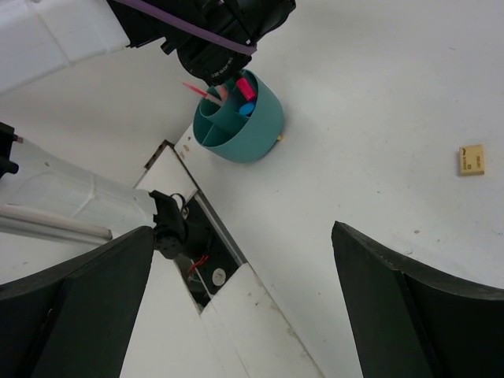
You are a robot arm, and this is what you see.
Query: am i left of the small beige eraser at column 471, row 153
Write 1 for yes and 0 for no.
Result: 1
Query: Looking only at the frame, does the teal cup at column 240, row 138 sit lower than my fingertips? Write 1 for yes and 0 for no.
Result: 0.
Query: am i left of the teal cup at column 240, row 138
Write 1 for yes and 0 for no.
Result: 0
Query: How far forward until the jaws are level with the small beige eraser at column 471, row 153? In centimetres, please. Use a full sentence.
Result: Along the gripper's pointing direction, the small beige eraser at column 471, row 153 lies ahead of the fingertips by 17.5 cm.
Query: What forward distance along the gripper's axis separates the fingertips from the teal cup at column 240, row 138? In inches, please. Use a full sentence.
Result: For the fingertips to be even with the teal cup at column 240, row 138, the arm must advance 11.5 in.
